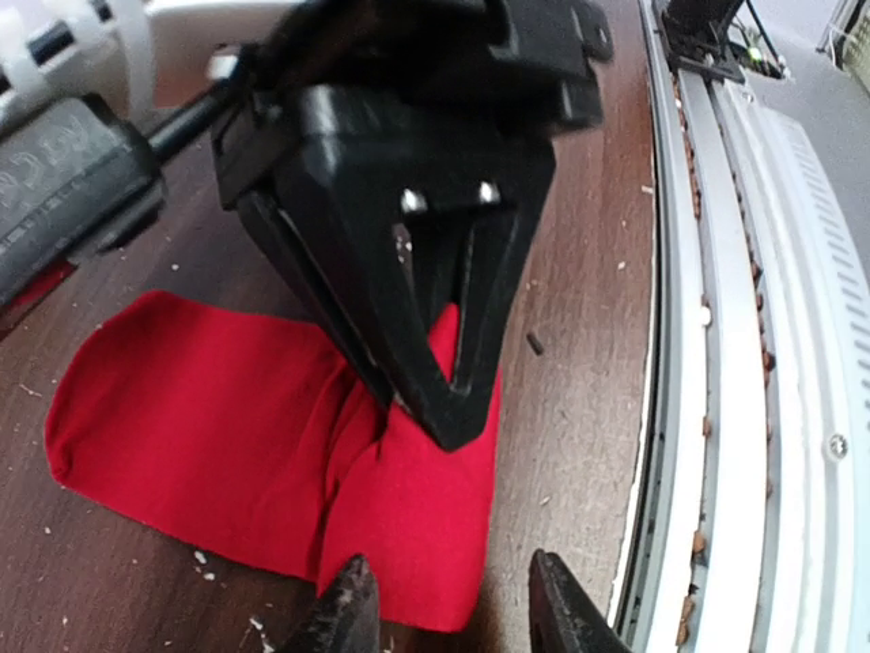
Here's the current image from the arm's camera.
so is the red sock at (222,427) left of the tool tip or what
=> yes
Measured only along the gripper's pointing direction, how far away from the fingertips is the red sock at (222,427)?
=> Around 4.7 centimeters forward.
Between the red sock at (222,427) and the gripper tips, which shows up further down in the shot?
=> The gripper tips are further down in the shot.
